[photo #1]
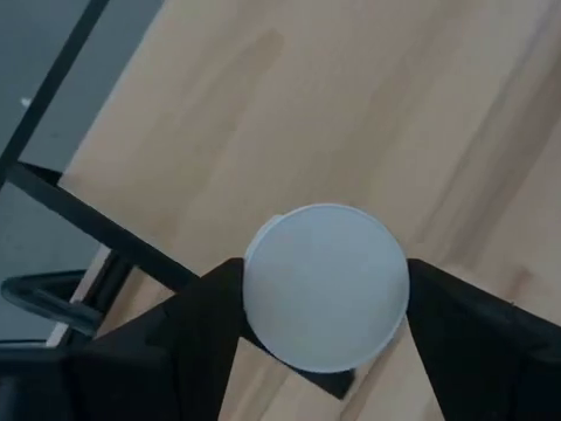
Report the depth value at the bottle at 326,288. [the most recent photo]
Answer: 9.6cm
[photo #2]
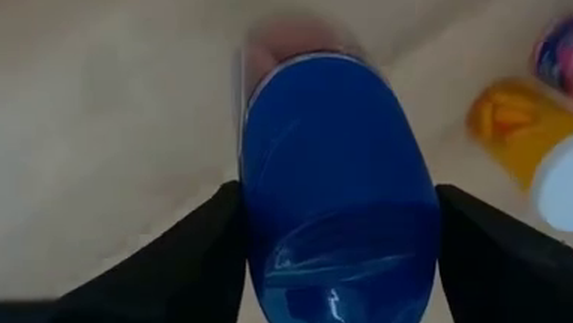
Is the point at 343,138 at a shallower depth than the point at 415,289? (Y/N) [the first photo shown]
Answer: N
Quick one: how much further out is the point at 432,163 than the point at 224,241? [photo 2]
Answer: 17.4cm
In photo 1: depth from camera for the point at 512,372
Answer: 6.1cm
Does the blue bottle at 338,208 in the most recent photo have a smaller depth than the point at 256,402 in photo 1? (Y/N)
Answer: Y
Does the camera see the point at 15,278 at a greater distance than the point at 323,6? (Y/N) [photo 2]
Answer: Y
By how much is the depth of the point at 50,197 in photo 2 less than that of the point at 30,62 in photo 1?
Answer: 117.9cm
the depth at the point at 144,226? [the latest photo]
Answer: 24.9cm
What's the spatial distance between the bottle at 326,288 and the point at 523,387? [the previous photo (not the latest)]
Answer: 4.7cm
